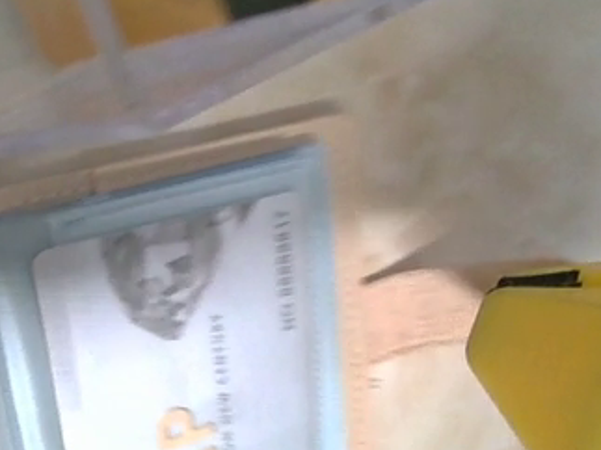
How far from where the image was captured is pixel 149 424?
5.60 inches

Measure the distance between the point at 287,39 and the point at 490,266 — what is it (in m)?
0.09

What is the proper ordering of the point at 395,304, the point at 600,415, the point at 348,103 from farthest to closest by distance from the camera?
the point at 395,304 > the point at 348,103 > the point at 600,415

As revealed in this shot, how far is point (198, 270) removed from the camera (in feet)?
0.47

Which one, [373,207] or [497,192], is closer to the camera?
[373,207]

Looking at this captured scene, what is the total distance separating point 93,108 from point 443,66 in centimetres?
8.8

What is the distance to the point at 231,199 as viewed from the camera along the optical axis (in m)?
0.15

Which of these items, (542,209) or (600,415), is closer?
(600,415)

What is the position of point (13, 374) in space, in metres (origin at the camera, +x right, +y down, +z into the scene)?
(-0.050, 0.026, 0.123)

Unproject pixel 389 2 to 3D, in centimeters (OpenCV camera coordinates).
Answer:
(1.9, -4.7, 16.3)

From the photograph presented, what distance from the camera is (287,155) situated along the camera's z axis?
6.01 inches

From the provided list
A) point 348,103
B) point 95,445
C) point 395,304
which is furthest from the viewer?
point 395,304

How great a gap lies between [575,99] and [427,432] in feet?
0.32

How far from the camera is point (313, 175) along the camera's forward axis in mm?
158

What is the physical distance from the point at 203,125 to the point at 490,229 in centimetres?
9.2

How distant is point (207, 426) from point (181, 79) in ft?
0.23

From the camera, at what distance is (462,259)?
7.67 inches

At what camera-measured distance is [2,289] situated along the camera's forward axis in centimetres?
11.9

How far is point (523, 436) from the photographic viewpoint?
12.6cm

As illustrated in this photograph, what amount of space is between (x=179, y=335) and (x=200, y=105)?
0.04 m

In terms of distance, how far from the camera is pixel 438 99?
7.01 inches

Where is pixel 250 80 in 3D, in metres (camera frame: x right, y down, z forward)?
(-0.010, -0.028, 0.144)

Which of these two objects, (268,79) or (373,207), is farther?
(373,207)
